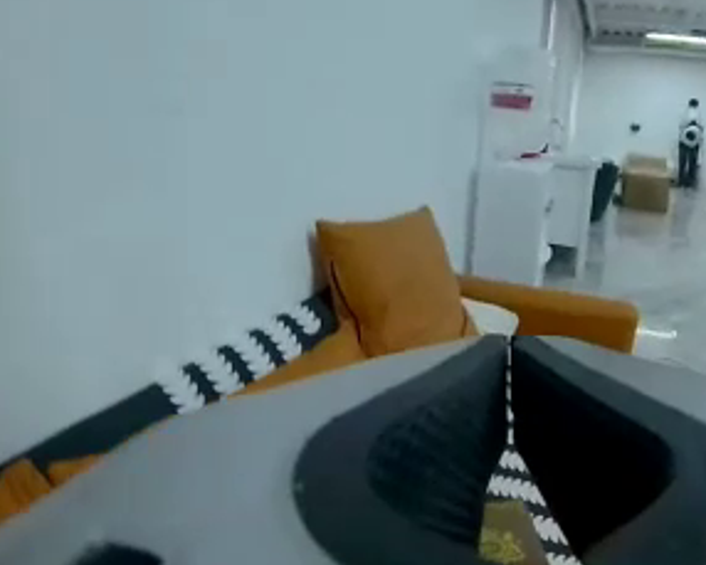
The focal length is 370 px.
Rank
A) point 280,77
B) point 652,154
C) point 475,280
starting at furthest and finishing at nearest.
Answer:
point 652,154 > point 475,280 > point 280,77

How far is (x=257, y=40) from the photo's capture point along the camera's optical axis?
544mm

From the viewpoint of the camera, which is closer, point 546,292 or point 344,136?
point 344,136

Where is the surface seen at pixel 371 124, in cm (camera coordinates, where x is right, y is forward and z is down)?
(2.7, 83.8, -36.2)

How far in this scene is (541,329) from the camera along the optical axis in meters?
1.008

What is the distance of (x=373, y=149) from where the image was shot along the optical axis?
87.4 cm

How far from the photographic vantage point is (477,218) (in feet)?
4.792

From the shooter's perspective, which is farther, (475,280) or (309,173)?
(475,280)

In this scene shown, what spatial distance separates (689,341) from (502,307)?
1258 millimetres

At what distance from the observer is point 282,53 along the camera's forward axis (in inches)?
23.20

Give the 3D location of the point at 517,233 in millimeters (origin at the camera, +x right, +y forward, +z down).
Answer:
(638, 1388, -175)

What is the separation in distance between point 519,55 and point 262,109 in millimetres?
1110

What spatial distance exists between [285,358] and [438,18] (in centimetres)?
98.5

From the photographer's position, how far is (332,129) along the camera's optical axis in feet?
2.445

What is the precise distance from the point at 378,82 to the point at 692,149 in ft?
16.130

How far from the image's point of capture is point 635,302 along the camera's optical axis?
182.2cm

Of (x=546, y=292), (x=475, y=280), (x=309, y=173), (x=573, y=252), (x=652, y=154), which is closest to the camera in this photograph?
(x=309, y=173)

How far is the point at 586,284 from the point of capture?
82.57 inches

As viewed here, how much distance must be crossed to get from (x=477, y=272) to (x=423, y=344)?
2.829 ft

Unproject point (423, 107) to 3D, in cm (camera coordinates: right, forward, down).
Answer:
(18.1, 99.9, -50.3)

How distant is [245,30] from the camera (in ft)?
1.710

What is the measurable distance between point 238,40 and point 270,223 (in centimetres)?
31.0

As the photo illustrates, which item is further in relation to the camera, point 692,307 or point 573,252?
point 573,252
